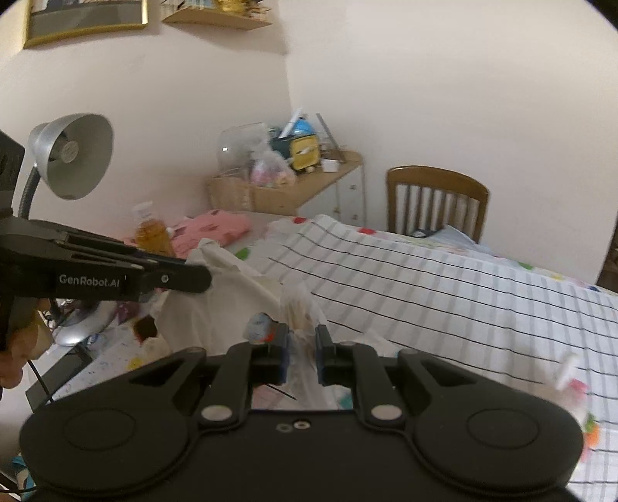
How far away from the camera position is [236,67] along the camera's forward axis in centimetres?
92.4

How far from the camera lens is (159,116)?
725 mm

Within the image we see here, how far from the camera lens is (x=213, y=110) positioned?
899 millimetres

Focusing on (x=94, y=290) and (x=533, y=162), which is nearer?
(x=94, y=290)

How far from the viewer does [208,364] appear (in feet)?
0.27

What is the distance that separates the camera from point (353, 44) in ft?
3.21

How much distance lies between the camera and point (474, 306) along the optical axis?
427 mm

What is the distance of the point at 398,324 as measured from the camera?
42.6 cm

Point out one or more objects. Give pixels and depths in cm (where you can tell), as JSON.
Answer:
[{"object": "small colourful toy", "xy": [572, 386]}, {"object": "amber bottle", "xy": [151, 236], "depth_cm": 48.5}, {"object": "desk lamp", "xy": [72, 155], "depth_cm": 32.2}]

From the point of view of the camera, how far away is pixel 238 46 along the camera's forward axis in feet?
2.92

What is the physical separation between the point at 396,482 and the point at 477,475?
0.049 ft

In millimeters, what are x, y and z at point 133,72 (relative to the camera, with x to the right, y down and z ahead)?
(-500, -561, 591)

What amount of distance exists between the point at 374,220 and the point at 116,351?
1.26m

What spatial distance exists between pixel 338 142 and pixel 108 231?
3.469 ft

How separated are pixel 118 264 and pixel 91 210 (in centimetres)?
69.9

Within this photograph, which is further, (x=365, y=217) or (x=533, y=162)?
(x=365, y=217)

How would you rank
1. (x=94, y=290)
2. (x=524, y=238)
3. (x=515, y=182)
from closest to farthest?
1. (x=94, y=290)
2. (x=515, y=182)
3. (x=524, y=238)

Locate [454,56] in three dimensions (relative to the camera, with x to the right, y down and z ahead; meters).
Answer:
(0.604, -0.832, 0.807)
